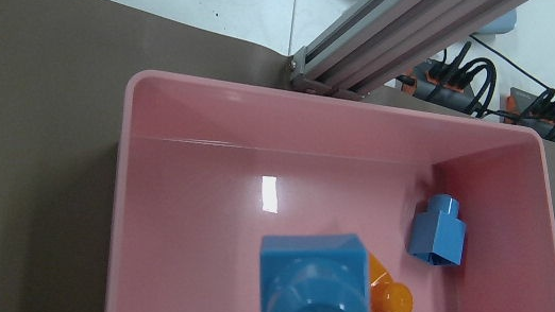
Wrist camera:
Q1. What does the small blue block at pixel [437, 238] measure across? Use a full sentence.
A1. The small blue block at pixel [437, 238] has a width of 0.043 m.

